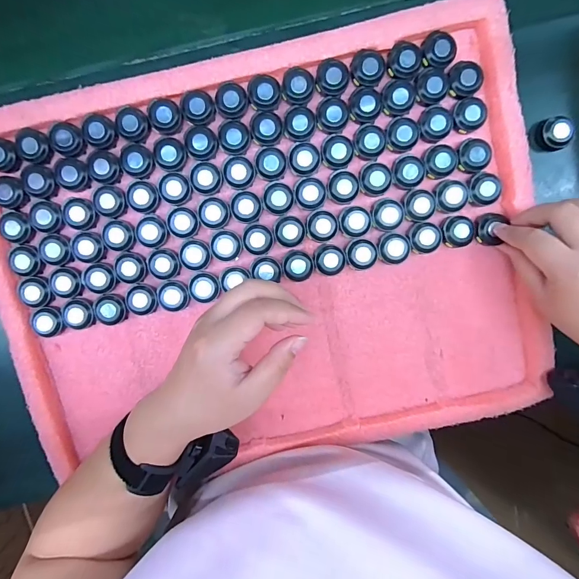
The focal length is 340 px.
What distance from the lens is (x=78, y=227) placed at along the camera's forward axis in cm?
30.8

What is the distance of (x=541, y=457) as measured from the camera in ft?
2.397

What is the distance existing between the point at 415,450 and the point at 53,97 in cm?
52.5

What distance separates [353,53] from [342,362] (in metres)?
0.286

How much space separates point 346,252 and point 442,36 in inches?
8.02

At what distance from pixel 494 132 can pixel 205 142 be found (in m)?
0.266

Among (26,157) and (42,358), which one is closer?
(26,157)

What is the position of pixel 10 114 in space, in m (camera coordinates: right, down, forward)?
(-0.247, -0.155, 0.287)

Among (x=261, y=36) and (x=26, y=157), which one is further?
(x=261, y=36)

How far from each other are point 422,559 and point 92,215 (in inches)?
14.37

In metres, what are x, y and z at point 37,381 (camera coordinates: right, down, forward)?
(-0.243, 0.088, 0.319)

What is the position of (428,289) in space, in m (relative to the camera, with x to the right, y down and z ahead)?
(0.134, 0.000, 0.342)

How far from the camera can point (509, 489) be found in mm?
776

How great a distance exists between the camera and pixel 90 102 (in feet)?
0.953

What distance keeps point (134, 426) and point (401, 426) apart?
0.242 m

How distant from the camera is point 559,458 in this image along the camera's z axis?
699 millimetres

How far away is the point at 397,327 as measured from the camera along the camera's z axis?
0.346 meters

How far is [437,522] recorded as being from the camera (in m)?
0.235

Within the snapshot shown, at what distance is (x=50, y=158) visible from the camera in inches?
11.75

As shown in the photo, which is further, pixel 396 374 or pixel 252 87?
pixel 396 374

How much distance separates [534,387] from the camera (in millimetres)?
350
